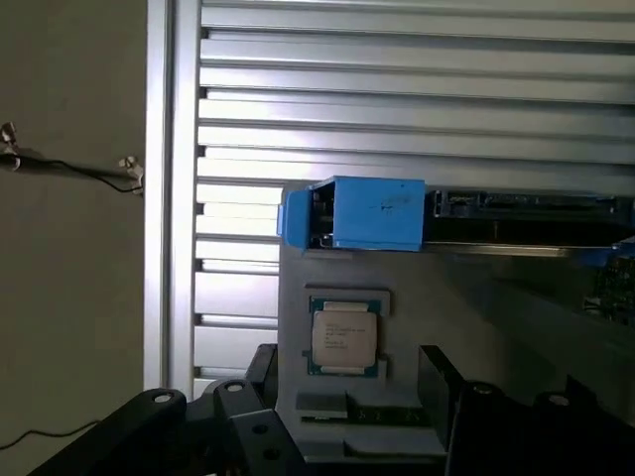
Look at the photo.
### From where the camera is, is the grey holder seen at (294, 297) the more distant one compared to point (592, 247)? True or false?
true

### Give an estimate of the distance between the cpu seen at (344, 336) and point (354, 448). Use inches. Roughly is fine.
~3in

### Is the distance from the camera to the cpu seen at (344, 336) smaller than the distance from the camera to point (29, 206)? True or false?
true

